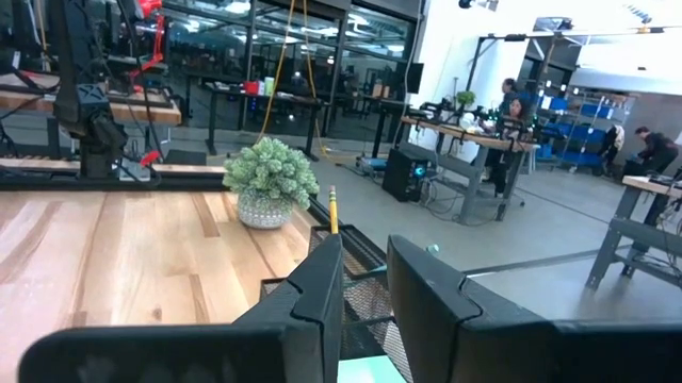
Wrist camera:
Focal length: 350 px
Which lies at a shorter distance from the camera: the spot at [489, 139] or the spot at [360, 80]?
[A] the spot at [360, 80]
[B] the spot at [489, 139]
B

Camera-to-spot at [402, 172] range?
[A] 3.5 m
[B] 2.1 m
A

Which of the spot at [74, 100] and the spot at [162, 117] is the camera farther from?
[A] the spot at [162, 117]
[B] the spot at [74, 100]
A

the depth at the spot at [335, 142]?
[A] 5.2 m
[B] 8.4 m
A

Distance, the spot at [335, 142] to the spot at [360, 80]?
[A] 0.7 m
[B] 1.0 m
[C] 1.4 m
B

